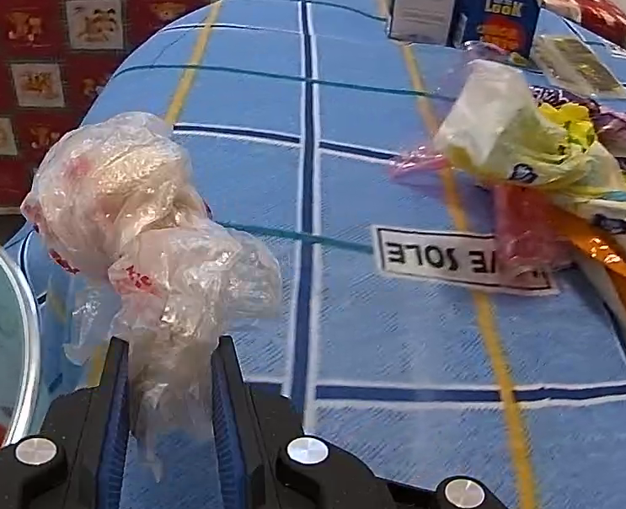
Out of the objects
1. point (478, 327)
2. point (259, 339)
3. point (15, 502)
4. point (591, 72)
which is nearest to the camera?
point (15, 502)

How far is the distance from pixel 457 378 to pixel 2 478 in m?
0.16

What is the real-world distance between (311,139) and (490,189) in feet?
0.35

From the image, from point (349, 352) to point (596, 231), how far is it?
0.14 m

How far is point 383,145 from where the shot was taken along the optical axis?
29.9cm

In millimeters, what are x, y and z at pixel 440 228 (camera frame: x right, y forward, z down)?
(64, 255, -12)

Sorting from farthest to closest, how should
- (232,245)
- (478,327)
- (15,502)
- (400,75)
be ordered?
1. (400,75)
2. (478,327)
3. (232,245)
4. (15,502)

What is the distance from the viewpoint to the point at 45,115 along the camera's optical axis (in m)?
0.69

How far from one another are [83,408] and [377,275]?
154mm

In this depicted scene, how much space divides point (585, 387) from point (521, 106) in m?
0.11

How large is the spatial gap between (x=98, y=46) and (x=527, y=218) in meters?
0.62

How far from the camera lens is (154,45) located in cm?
35.6

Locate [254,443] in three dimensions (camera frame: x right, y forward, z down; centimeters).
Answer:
(-0.9, 8.2, 3.1)

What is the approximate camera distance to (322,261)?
0.720 feet

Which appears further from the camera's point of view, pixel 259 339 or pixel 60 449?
pixel 259 339

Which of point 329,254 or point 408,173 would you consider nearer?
point 329,254

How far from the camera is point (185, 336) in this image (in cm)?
11.2

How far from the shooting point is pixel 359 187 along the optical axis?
10.48 inches

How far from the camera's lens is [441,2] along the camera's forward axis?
15.93 inches

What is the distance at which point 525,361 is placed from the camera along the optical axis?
0.650 feet

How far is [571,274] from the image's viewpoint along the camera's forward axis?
9.73 inches

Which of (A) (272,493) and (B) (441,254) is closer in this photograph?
(A) (272,493)

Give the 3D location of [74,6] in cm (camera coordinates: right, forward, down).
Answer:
(-29.9, 57.7, -33.2)
